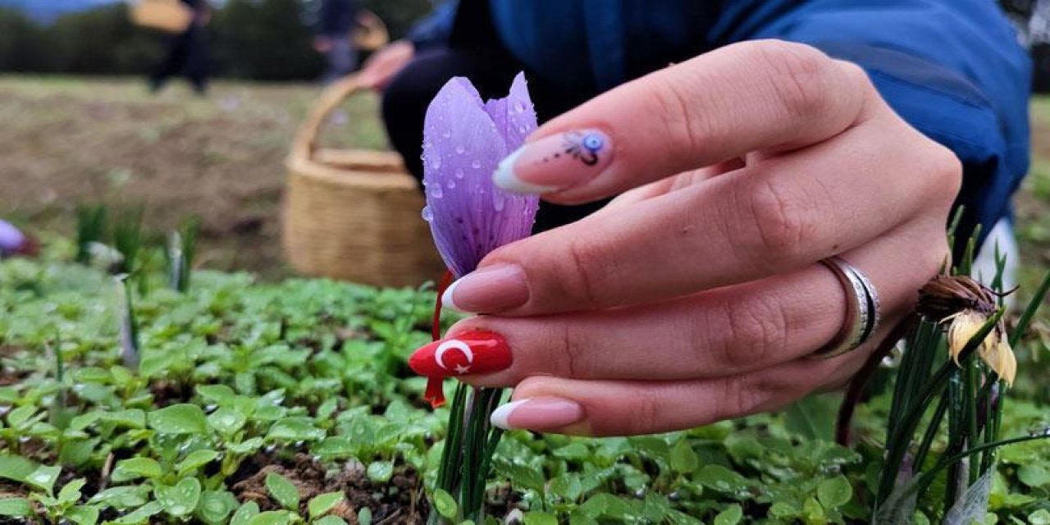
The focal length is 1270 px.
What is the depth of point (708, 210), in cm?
20.8
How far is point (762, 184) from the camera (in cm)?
20.9
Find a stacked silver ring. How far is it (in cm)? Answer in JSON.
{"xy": [855, 308], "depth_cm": 22.5}
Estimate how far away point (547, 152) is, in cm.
18.6
